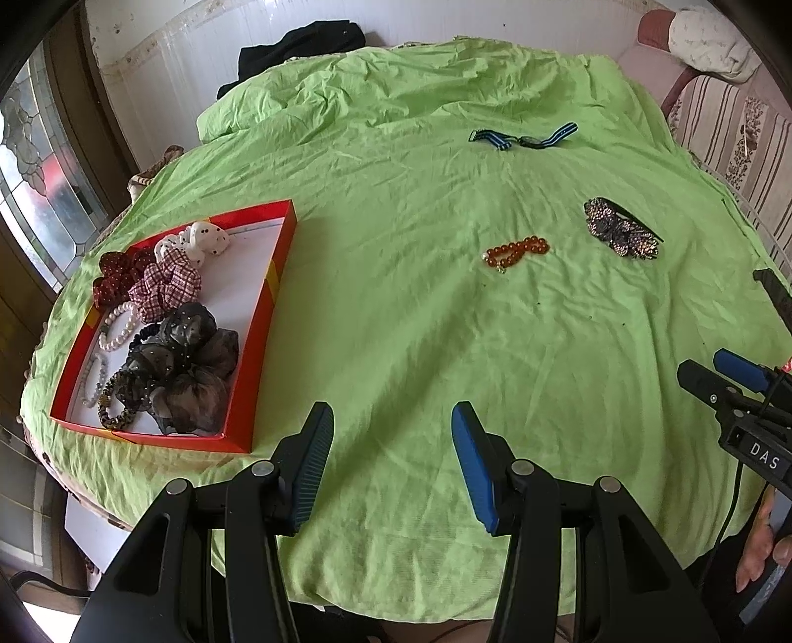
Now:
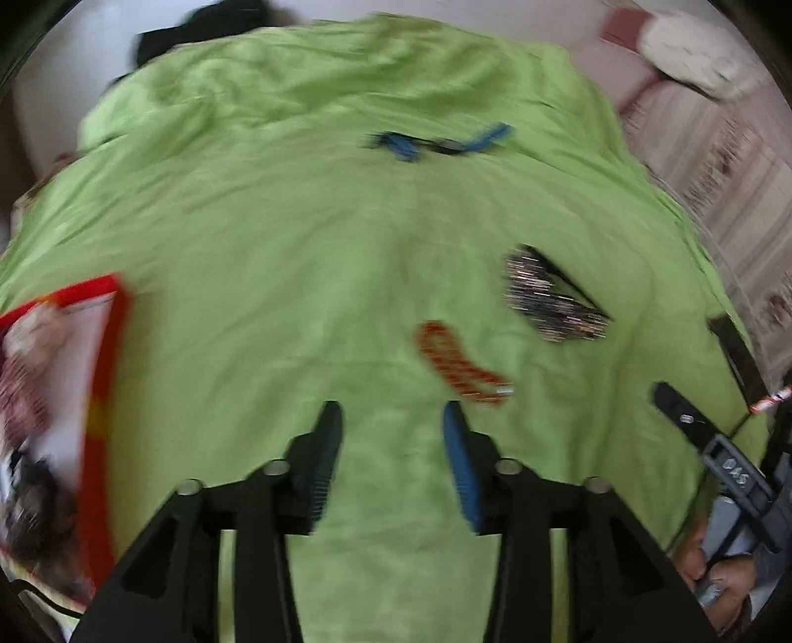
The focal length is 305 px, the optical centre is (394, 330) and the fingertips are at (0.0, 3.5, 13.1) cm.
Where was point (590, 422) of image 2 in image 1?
[657, 301]
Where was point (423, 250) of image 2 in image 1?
[527, 199]
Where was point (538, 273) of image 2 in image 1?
[606, 207]
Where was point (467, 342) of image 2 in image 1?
[563, 249]
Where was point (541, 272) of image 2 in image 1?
[610, 208]
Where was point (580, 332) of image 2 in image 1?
[641, 249]
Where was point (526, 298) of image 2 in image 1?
[601, 224]
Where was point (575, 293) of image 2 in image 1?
[636, 223]
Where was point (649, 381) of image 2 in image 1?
[701, 295]
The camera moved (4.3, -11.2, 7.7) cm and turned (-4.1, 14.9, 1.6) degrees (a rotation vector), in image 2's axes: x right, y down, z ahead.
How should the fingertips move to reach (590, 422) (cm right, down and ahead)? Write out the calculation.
Same point in image 1: (657, 301)
Lens distortion: too large to triangulate
Estimated depth ≈ 17.2 cm
Right of the camera ≈ 13.6 cm
Down from the camera ≈ 6.4 cm
Offset = (right, down, depth) - fingertips = (13.6, 6.4, 17.2) - (0.0, 3.5, 13.1) = (13.6, 2.9, 4.1) cm
Is that point where the fingertips would close? no
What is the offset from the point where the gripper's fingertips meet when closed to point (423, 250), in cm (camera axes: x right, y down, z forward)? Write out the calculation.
Same point in image 1: (527, 199)
Lens distortion: too large to triangulate
Estimated depth ≈ 25.0 cm
Right of the camera ≈ 2.5 cm
Down from the camera ≈ -6.8 cm
Offset = (right, down, depth) - fingertips = (2.5, -6.8, 25.0) - (0.0, 3.5, 13.1) = (2.5, -10.3, 11.9) cm
Is that point where the fingertips would close? no
